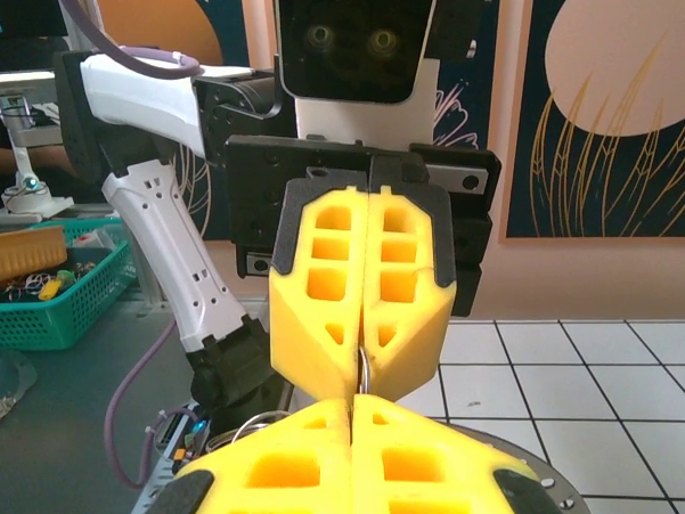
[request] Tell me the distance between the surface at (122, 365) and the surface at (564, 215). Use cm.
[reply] I get 72.1 cm.
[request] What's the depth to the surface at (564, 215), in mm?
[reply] About 716 mm.
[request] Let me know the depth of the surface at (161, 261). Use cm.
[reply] Depth: 44.5 cm.
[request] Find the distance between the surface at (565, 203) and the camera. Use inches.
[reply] The camera is 27.9 in from the surface at (565, 203).
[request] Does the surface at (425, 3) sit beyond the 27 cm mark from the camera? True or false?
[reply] False.
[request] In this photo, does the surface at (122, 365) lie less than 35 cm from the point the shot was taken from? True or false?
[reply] False.
